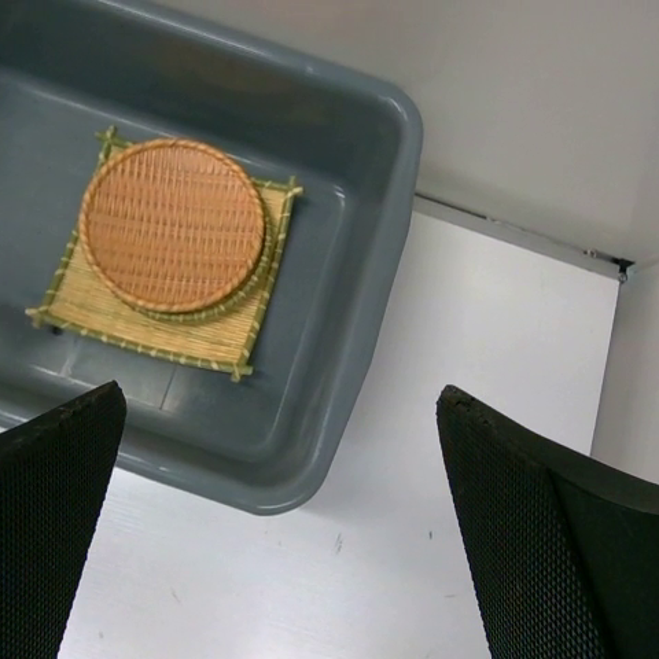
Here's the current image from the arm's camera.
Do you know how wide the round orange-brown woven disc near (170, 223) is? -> 7.0 inches
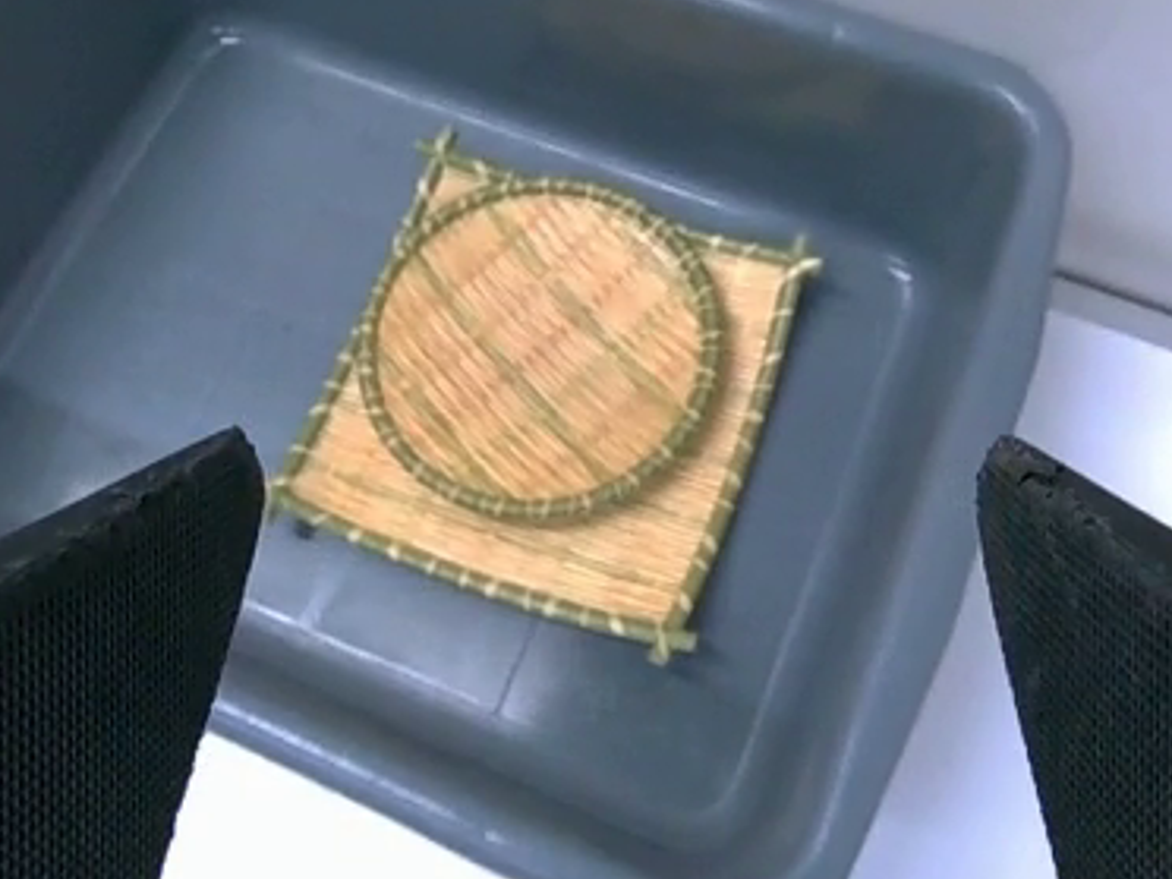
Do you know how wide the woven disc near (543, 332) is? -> 7.0 inches
